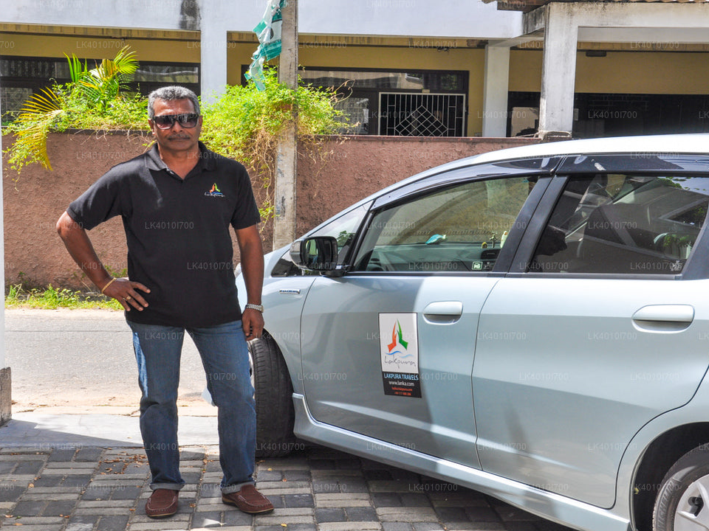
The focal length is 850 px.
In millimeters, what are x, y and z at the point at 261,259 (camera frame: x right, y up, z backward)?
(-418, 25, -3862)

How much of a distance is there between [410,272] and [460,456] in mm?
834

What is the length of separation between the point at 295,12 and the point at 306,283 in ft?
15.4

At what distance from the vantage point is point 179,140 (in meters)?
3.64

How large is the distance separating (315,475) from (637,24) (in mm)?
8468

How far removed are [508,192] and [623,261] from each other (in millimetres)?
691

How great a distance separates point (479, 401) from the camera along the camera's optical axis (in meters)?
3.39

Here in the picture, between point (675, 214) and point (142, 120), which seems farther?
point (142, 120)

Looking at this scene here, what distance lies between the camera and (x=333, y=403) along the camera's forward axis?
13.4 feet

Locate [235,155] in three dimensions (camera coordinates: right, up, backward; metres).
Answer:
(-1.27, 1.18, -9.13)

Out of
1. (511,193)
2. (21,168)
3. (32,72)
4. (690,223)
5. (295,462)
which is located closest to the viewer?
(690,223)

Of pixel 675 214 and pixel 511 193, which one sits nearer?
pixel 675 214

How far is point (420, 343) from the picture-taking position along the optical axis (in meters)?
3.60

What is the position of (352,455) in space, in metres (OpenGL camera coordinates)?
(-0.01, -1.05, -4.72)

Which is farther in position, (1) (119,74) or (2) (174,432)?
(1) (119,74)

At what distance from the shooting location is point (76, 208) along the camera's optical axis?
3.62m

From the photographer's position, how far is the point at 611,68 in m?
15.2

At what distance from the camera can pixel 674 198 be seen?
3.01m

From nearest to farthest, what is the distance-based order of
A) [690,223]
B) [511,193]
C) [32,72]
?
[690,223] → [511,193] → [32,72]

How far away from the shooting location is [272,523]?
375 centimetres

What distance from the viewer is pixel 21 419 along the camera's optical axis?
5237 millimetres

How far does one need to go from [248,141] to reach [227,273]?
5.51 meters

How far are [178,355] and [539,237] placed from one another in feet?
5.38
